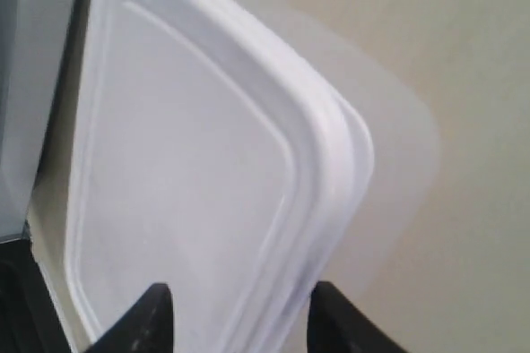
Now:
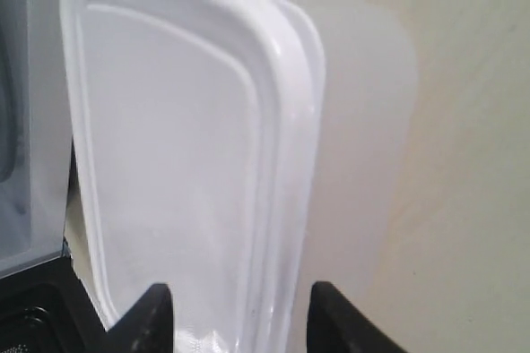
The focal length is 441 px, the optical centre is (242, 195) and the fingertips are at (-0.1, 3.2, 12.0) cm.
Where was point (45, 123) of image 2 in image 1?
[23, 102]
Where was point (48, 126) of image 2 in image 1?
[27, 106]
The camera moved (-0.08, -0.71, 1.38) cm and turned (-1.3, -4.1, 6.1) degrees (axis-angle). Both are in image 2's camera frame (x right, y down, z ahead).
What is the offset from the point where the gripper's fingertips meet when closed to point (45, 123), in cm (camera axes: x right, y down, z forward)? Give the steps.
Same point in image 1: (23, 102)
Lens distortion: small
Without the rotation = (23, 102) rotated by (1.3, 4.1, -6.1) degrees = (51, 116)
Parallax in y = 116 − 123 = -7 px, too small to triangulate
Depth by eye ≈ 30.4 cm
Right of the camera = (x − centre x) × depth ÷ focal length = (45 − 242) × 30.4 ÷ 441 = -13.6 cm
Down from the camera = (y − centre y) × depth ÷ focal length = (123 − 195) × 30.4 ÷ 441 = -5.0 cm
Offset = (right, down, depth) − fingertips = (-13.6, -5.0, 30.4) − (-0.1, 3.2, 12.0) = (-13.5, -8.2, 18.4) cm
Between the fingers? no
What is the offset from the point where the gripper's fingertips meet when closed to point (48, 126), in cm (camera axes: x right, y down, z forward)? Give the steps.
Same point in image 1: (27, 106)
Lens distortion: small
Without the rotation = (27, 106) rotated by (1.3, 4.1, -6.1) degrees = (56, 120)
Parallax in x = 56 − 48 = 8 px, too small to triangulate
Depth by eye ≈ 30.9 cm
Right of the camera ≈ -13.4 cm
Down from the camera ≈ -4.8 cm
Offset = (right, down, depth) − fingertips = (-13.4, -4.8, 30.9) − (-0.1, 3.2, 12.0) = (-13.3, -8.0, 18.9) cm
Between the fingers? no
